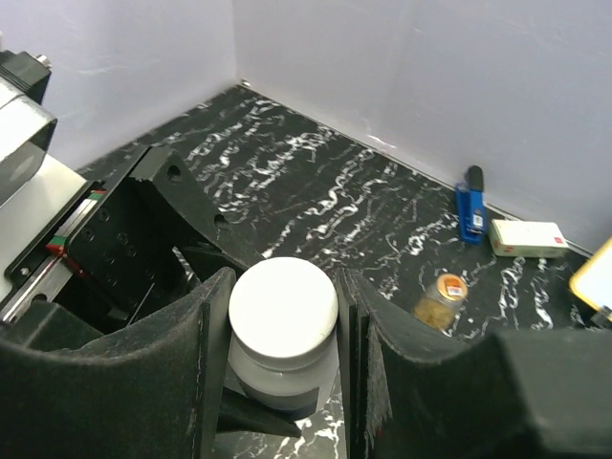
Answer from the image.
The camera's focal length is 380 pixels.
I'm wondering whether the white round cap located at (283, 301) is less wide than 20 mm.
No.
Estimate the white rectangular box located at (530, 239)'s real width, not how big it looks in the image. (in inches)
About 2.4 in across.
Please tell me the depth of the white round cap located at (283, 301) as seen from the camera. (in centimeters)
Its depth is about 13.2 cm.
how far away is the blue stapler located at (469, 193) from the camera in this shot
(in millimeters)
Approximately 670 mm.
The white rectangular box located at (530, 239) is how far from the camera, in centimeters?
Looks like 61.9 cm.
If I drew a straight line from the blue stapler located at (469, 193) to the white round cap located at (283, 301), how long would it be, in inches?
24.5 in
